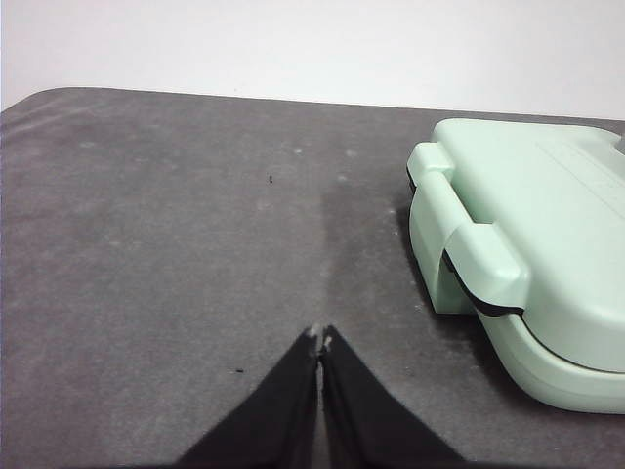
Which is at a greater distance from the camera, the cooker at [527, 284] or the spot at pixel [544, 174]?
The spot at pixel [544, 174] sits farther back.
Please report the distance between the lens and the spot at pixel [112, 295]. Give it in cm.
I'd say 29.9 cm.
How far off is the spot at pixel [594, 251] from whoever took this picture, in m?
About 0.225 m from the camera.
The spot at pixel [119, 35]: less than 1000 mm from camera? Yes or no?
Yes
